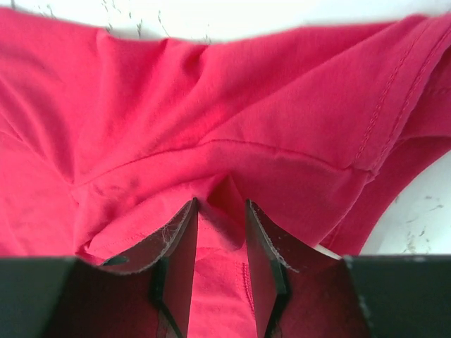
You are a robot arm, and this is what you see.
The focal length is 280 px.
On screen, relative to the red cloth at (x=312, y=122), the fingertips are lower.
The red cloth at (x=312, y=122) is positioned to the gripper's right.
